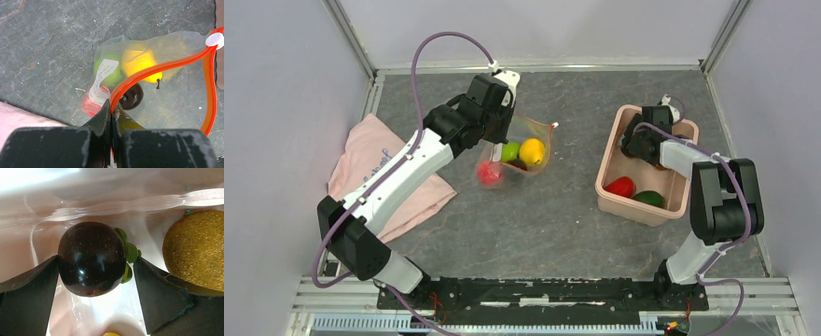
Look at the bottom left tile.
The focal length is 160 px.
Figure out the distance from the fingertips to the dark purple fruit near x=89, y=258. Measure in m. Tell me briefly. Approximately 0.033m.
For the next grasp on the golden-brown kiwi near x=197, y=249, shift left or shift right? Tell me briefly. Confirmed: right.
